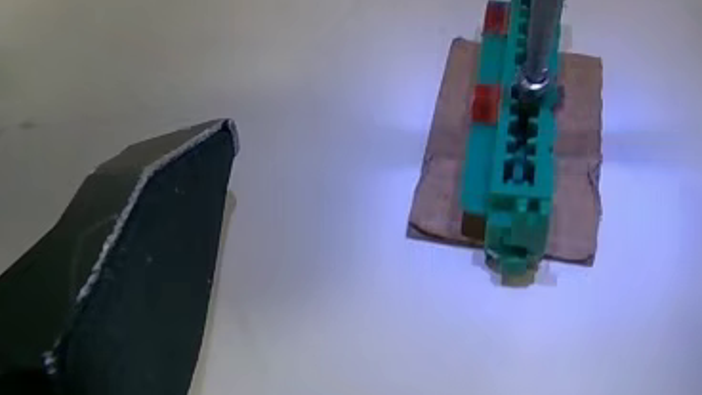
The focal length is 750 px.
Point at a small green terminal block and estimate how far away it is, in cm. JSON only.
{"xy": [508, 155], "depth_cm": 9.5}
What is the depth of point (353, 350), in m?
0.098
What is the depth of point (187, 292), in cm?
8.4
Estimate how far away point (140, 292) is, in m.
0.070
